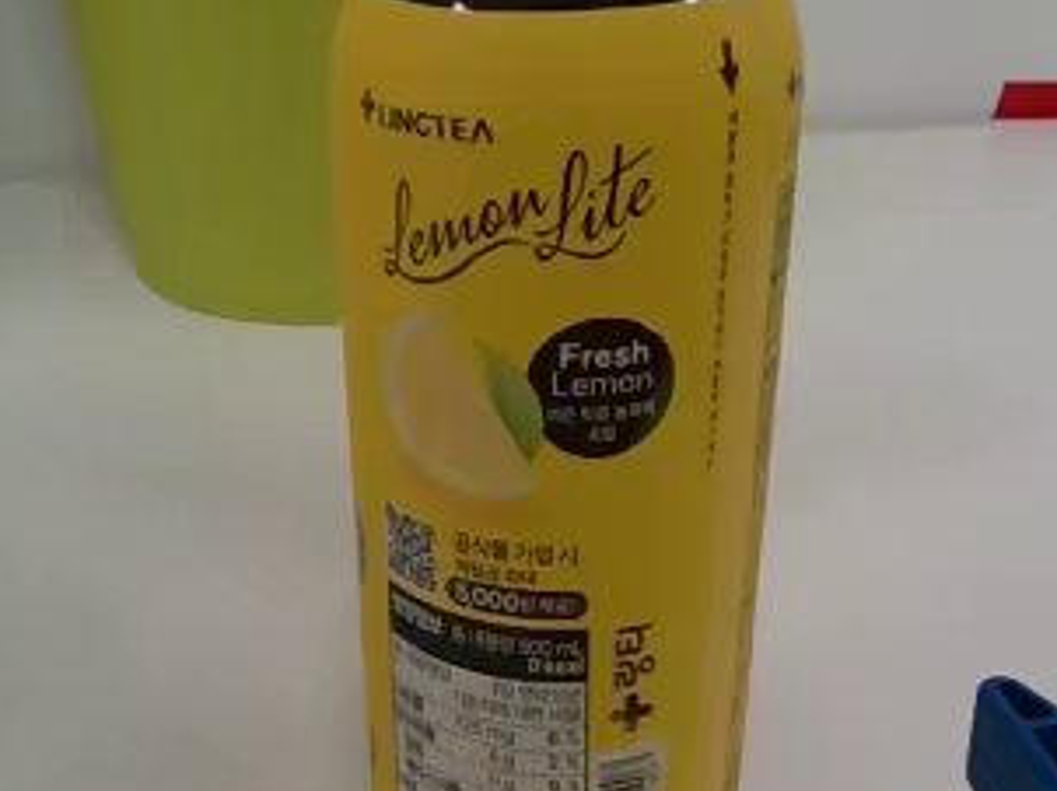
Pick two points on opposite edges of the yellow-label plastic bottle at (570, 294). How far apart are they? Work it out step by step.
True size ≈ 5.8 cm
Edges: (344, 294), (782, 294)
Apparent size = 782 - 344 = 438 px
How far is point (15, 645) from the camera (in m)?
0.31
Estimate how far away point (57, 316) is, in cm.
47.0
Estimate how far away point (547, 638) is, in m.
0.19
